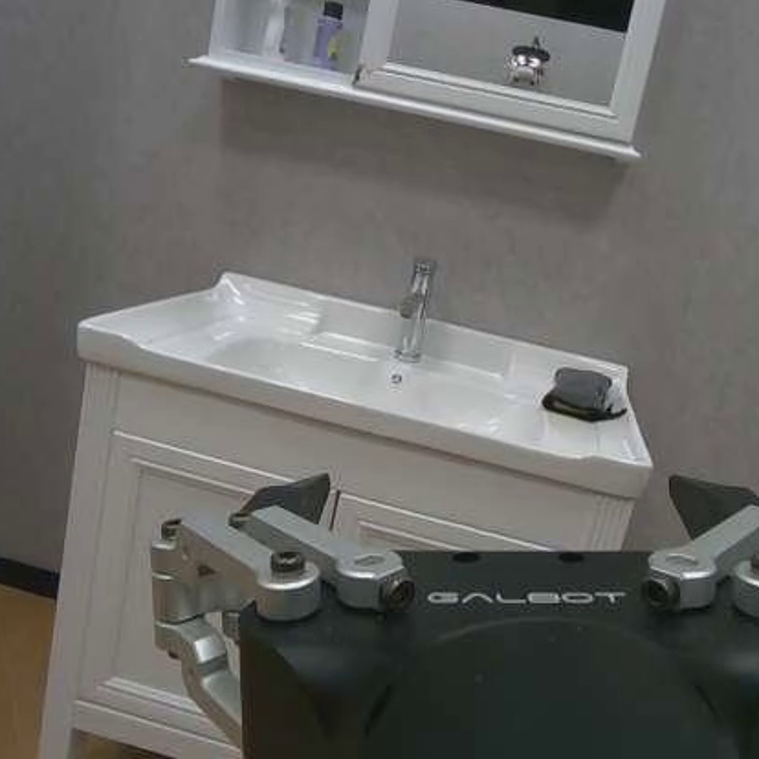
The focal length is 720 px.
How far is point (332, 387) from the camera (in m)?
1.279
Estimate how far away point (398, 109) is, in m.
1.217
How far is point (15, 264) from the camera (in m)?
1.477
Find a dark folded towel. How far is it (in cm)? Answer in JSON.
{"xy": [583, 391], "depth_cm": 121.0}
